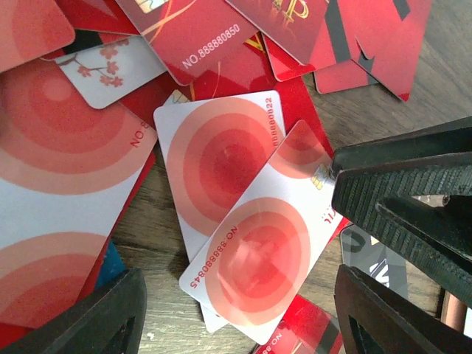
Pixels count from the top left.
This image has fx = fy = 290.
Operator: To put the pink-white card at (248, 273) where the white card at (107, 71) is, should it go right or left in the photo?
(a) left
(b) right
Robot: a
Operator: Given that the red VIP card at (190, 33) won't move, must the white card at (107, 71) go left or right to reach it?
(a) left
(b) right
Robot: b
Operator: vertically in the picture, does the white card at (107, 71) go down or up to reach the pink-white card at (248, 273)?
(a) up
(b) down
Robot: b
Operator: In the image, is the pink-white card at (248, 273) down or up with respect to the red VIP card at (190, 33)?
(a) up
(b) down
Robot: b
